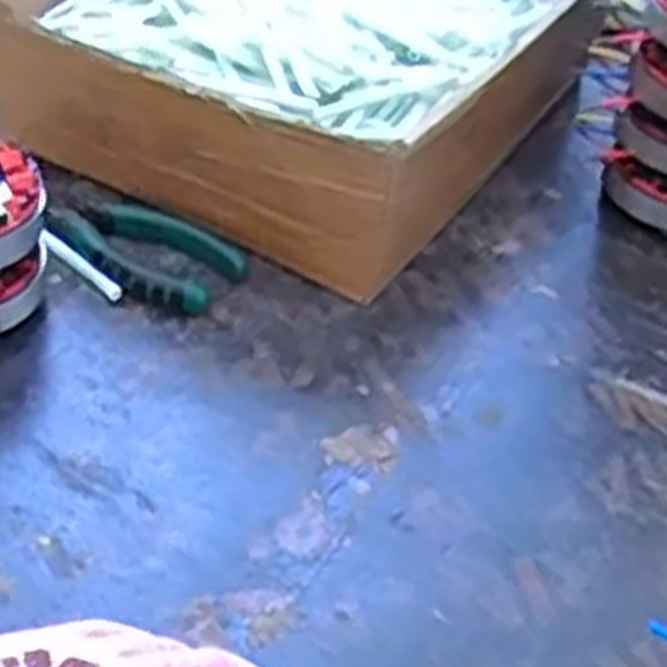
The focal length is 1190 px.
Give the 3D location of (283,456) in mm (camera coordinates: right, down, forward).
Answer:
(-21, 52, 497)

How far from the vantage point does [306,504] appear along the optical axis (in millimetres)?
478

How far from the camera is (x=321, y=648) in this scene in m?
0.43

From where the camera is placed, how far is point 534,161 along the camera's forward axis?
0.70 m

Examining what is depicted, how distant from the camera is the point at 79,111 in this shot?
60.8 centimetres

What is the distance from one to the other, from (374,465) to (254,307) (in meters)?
0.11

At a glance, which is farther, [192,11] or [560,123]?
[560,123]

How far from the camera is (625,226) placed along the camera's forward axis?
662mm

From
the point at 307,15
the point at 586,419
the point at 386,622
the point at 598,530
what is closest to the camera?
the point at 386,622

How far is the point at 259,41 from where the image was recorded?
0.57m

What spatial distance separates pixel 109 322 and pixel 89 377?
1.61 inches

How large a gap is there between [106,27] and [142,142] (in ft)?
0.22

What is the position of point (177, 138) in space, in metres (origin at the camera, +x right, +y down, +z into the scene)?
(-0.074, -0.092, 0.565)

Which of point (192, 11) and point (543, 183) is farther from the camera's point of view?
point (543, 183)

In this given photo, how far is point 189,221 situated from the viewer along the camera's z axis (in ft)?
1.96

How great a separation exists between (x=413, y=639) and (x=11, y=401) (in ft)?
0.66

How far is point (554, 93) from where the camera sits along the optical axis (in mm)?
707

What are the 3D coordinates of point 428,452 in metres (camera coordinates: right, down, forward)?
(0.041, 0.051, 0.509)

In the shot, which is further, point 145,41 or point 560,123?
point 560,123

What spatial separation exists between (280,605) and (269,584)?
1.0 centimetres

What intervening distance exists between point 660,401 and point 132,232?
0.880 ft

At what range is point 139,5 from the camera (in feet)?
1.96

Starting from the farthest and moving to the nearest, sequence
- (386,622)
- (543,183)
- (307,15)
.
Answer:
(543,183), (307,15), (386,622)
